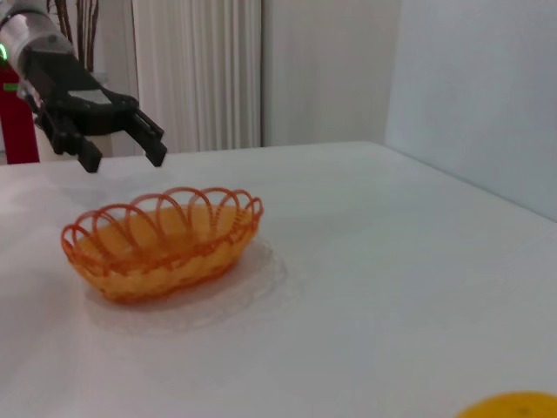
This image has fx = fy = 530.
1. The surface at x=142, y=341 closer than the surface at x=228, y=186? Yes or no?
Yes.
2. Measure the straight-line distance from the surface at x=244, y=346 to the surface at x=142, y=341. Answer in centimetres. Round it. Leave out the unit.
7
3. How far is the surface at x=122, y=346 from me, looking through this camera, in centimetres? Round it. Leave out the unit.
34
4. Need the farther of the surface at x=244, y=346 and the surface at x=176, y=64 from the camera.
surface at x=176, y=64
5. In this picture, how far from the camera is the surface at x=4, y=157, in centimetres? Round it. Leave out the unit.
284
